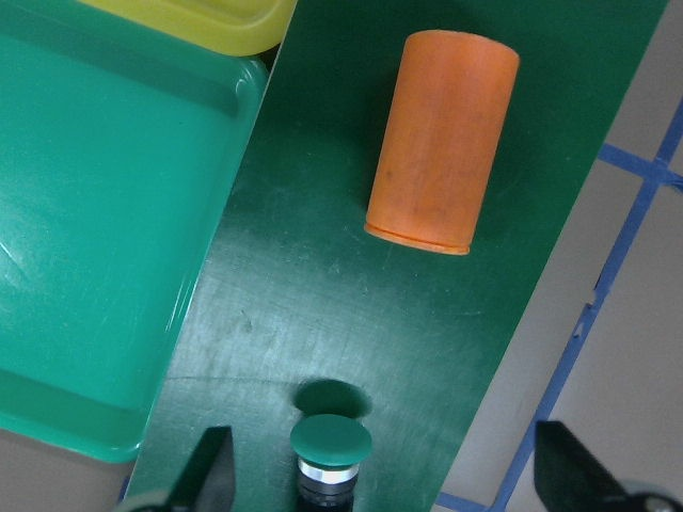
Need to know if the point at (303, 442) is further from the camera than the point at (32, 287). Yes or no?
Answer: no
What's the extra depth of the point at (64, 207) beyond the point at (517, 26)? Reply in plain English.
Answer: by 7.2 cm
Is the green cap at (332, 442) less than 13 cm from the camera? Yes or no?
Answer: no
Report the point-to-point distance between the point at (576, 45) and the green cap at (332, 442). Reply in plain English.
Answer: Roughly 20.4 cm in a straight line.
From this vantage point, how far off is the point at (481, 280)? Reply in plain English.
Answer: I'd estimate 22.8 cm.
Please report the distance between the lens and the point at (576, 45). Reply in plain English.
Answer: Its depth is about 21.1 cm.
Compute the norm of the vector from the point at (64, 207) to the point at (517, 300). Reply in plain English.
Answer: Estimated: 24.8 cm.
